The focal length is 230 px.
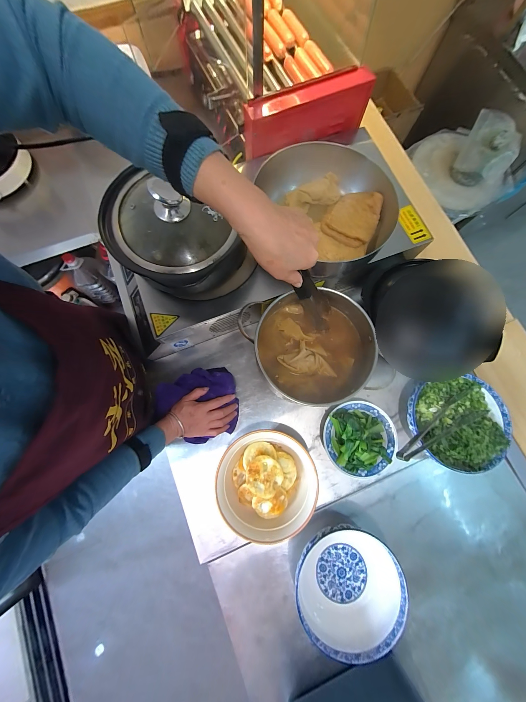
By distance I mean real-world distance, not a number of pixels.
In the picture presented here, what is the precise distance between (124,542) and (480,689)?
54.53 inches

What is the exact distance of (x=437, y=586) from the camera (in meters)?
0.511

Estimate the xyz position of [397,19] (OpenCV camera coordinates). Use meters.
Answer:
(0.548, -1.348, 0.950)

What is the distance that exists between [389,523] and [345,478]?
142 mm

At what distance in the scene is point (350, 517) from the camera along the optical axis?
1.816 feet

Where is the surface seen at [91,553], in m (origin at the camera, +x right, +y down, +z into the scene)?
(-0.854, 1.011, 1.164)

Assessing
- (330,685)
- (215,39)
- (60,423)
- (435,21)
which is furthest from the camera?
(435,21)

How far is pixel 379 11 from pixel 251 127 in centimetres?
99.1

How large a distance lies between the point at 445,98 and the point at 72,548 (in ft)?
9.116

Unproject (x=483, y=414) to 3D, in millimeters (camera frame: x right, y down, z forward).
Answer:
(507, 145, 537)

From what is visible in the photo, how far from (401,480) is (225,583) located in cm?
46.9

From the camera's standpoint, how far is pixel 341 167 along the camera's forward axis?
52.7 cm

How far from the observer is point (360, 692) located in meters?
0.422

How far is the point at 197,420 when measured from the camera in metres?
0.529

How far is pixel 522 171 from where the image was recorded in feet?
3.146

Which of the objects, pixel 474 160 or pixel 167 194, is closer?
pixel 167 194

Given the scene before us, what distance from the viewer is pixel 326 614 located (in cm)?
48.1

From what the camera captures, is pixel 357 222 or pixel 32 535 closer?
pixel 32 535

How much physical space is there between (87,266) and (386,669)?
62.35 inches

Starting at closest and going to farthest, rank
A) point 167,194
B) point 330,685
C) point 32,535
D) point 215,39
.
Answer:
point 32,535 → point 167,194 → point 330,685 → point 215,39

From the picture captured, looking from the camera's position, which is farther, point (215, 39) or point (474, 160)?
point (474, 160)

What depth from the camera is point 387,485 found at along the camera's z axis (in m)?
0.561

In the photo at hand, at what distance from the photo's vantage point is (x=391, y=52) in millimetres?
1046
